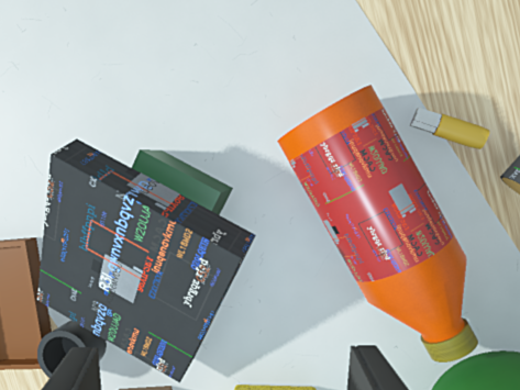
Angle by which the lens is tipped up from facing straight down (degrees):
8
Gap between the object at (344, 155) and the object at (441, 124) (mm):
19
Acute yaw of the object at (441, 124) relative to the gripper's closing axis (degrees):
19
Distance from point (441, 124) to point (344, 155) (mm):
82
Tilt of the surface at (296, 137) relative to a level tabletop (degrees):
40
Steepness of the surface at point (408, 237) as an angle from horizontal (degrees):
11
